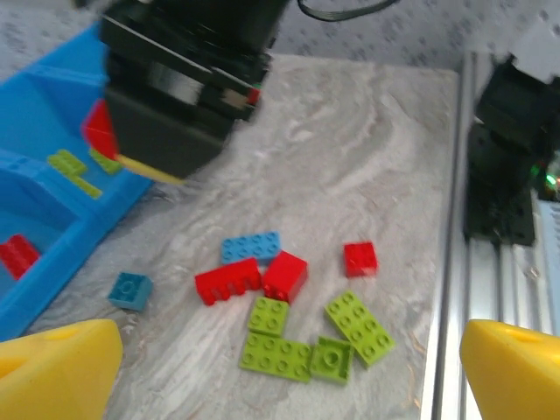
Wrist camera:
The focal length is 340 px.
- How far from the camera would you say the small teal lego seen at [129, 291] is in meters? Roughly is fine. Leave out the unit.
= 0.34
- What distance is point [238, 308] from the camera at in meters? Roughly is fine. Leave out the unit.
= 0.35
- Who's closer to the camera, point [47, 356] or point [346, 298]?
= point [47, 356]
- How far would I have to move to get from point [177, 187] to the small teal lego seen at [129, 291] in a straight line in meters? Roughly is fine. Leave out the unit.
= 0.16
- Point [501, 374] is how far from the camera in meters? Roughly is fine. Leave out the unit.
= 0.08
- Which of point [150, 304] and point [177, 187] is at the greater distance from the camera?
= point [177, 187]
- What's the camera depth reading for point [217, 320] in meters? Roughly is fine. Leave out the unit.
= 0.34
